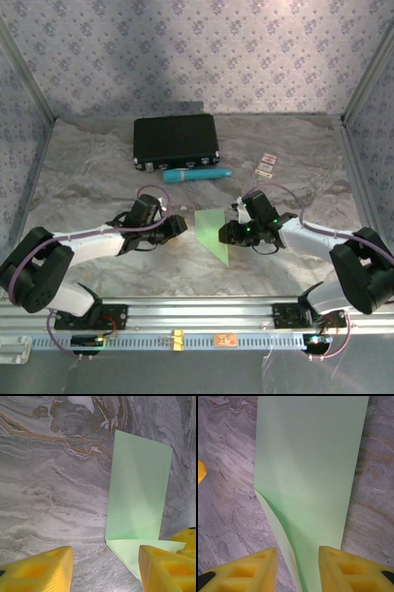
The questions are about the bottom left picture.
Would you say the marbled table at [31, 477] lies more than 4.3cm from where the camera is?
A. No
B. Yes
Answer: B. Yes
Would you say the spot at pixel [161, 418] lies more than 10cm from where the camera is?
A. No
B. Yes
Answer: B. Yes
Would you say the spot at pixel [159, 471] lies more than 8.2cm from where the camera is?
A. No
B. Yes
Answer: B. Yes
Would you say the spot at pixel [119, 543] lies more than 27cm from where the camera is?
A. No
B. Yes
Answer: A. No
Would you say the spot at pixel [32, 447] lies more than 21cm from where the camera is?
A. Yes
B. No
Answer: B. No
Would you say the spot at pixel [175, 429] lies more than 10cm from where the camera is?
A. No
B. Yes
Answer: B. Yes
